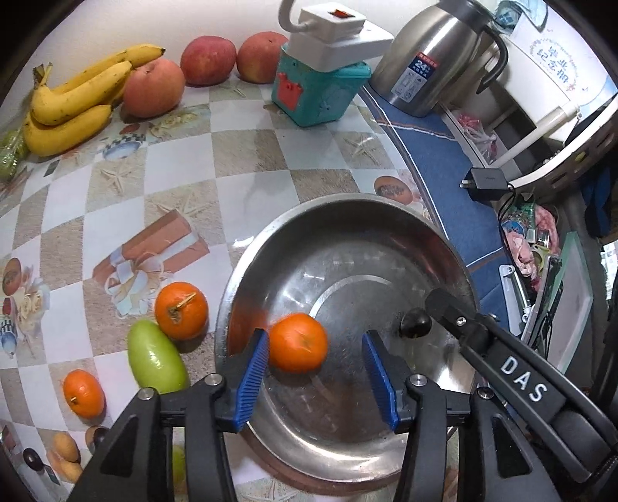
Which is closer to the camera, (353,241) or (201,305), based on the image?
(201,305)

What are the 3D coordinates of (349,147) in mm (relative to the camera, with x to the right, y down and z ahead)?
(41, -139, 237)

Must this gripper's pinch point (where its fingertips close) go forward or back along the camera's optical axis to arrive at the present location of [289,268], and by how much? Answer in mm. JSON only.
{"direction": "forward", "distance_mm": 43}

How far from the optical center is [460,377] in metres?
0.180

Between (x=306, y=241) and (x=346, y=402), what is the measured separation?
12.9 centimetres

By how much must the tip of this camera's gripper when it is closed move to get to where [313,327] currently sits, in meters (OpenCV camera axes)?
(0.001, -0.001, 0.012)

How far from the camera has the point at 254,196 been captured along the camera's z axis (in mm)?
185

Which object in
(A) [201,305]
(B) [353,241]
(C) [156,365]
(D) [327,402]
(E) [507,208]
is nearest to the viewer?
(C) [156,365]

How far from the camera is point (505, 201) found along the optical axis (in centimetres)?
31.7

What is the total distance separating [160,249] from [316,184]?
0.145 m

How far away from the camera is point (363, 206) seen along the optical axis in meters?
0.181

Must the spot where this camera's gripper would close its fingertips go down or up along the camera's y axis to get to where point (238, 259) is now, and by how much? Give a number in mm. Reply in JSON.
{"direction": "up", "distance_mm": 44}

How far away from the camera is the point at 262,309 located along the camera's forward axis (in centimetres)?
15.9

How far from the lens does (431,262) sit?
0.209 m

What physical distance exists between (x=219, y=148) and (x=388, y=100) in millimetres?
297

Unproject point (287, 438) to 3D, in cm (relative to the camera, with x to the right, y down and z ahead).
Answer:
(-1.7, 11.3, 13.3)

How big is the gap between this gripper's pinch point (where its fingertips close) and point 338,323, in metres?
0.054

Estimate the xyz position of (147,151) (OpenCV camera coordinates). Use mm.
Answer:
(-157, -114, 163)

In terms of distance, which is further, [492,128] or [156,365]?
[492,128]

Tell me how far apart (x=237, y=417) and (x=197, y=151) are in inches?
8.37

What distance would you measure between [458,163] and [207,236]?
0.394m

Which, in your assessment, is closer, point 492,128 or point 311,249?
point 311,249

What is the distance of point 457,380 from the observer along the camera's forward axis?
7.15 inches

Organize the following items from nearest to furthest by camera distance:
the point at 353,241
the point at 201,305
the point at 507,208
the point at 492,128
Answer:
the point at 201,305 → the point at 353,241 → the point at 507,208 → the point at 492,128

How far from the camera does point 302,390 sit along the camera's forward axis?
0.158m

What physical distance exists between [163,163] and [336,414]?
0.257 metres

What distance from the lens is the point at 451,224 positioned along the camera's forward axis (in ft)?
0.847
